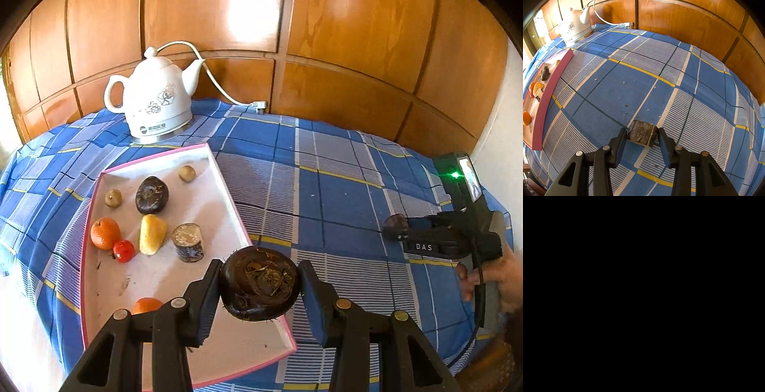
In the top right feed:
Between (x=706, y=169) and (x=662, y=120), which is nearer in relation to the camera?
(x=706, y=169)

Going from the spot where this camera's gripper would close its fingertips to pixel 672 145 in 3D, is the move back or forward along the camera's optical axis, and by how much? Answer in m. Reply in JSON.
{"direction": "back", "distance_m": 0.047}

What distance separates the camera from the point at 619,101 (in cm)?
14.9

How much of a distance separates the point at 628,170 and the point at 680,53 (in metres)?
0.29

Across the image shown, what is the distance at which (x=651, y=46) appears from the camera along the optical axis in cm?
22.1

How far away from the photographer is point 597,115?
5.40 inches

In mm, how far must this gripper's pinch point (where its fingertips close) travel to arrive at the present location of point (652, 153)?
36

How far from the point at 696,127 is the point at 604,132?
14.8cm

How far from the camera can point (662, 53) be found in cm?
20.8

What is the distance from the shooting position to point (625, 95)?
0.506 feet

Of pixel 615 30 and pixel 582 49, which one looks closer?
pixel 582 49

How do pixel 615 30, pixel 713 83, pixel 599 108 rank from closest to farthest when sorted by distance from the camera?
pixel 599 108 → pixel 713 83 → pixel 615 30

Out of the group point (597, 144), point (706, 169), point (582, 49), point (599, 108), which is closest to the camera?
point (706, 169)

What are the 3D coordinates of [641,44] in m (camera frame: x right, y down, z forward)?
(-0.002, -0.173, 0.223)

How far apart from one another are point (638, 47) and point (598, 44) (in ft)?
0.45

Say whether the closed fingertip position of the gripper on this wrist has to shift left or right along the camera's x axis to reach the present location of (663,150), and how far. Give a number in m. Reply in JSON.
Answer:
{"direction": "right", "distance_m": 0.021}

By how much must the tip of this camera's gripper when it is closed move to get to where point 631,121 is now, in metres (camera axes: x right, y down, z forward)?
(-0.016, -0.013, 0.008)

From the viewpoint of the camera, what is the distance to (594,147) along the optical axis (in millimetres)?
115

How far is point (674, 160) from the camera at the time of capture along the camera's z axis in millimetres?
66

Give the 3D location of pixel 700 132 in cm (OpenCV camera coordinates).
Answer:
(9.8, 4.5, 12.9)

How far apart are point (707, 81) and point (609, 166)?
24.0 cm

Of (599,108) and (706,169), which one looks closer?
(706,169)

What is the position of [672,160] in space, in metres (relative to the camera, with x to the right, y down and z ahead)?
(0.026, 0.047, 0.066)

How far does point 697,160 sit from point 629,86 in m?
0.15

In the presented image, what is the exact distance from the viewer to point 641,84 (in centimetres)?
16.4

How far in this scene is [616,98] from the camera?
0.497ft

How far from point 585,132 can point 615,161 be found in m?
0.09
